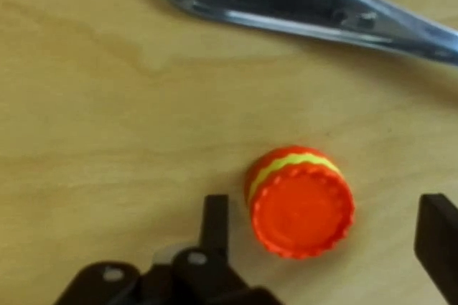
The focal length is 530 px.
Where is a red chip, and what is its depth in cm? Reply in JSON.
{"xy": [304, 212], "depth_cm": 15.8}
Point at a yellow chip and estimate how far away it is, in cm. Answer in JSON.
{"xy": [304, 160], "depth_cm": 15.7}
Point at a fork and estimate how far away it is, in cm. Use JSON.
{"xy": [379, 29], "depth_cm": 14.8}
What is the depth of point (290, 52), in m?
0.153
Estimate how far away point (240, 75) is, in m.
0.154
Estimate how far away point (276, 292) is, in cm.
19.1
